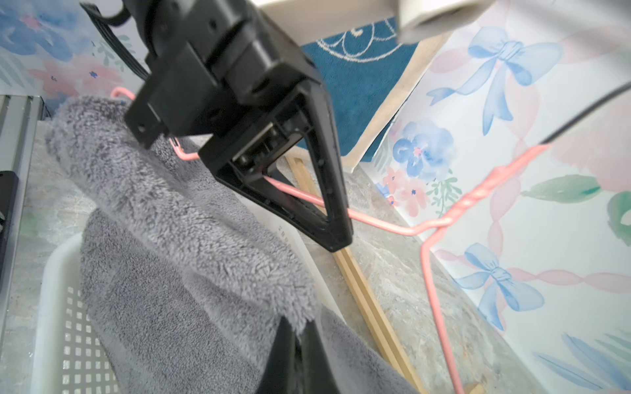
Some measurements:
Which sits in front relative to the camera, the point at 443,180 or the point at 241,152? point at 241,152
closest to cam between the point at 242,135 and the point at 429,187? point at 242,135
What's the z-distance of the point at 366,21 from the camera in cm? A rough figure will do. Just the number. 10
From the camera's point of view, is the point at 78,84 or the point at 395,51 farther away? point at 78,84
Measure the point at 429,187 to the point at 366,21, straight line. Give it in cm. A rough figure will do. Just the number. 56
